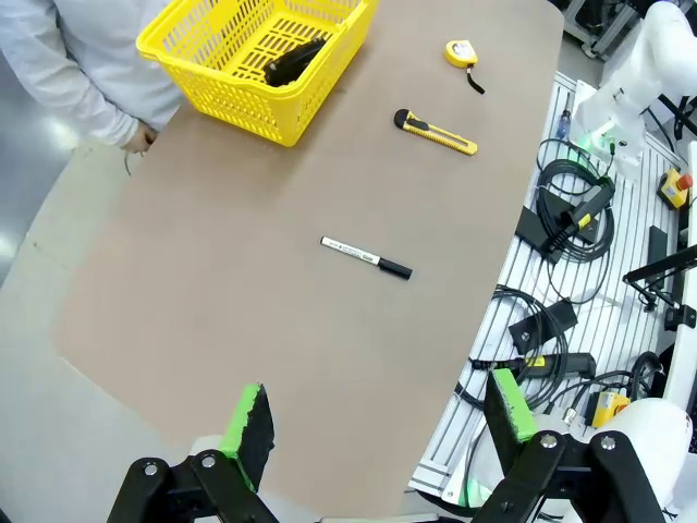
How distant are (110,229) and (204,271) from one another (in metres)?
0.18

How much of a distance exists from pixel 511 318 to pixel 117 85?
89.9cm

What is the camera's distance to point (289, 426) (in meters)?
0.50

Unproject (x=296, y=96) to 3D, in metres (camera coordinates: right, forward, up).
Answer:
(-0.056, 0.410, 0.189)

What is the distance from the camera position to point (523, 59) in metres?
0.68

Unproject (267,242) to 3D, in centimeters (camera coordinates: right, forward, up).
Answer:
(-11.5, 55.8, 3.4)

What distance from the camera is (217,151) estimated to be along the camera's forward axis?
58.6cm

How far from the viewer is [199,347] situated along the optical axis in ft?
1.70

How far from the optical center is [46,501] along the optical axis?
3.666 ft

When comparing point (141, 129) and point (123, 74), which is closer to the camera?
point (123, 74)

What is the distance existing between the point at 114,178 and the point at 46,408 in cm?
104.1

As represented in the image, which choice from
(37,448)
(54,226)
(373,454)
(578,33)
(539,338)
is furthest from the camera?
(578,33)

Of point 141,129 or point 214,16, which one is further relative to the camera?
point 141,129

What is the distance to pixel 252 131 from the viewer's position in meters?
0.57

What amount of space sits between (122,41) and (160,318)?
19.54 inches

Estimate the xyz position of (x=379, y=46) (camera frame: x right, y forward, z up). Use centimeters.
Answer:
(6.0, 65.8, 41.1)

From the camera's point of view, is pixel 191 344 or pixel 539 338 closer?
pixel 191 344

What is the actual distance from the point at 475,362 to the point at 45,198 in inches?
74.86

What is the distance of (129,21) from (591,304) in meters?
1.05

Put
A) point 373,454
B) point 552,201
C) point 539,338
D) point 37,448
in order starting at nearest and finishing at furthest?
point 373,454, point 539,338, point 552,201, point 37,448

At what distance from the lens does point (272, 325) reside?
1.748ft

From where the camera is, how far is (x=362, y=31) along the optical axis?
1.875 feet

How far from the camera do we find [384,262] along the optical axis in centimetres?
55.4
